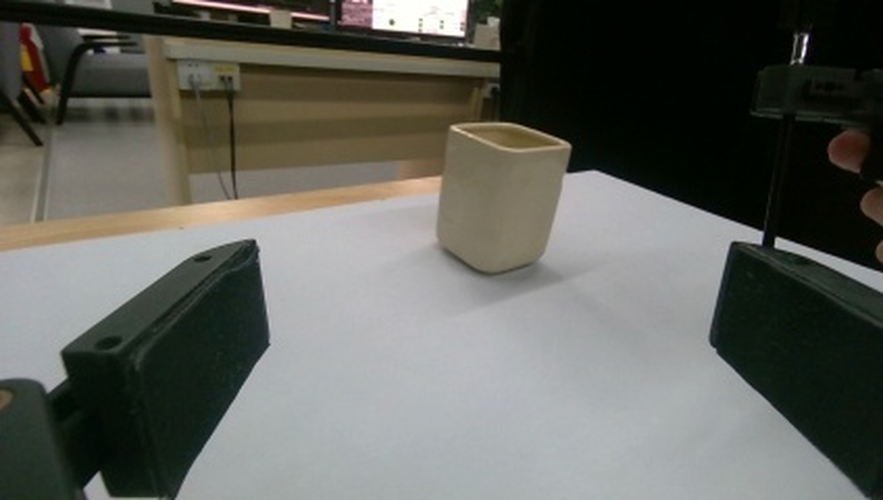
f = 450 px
depth reading for the cup at pixel (500,196): 33.9 cm.
width (the cup at pixel (500,196)): 9.7 cm.
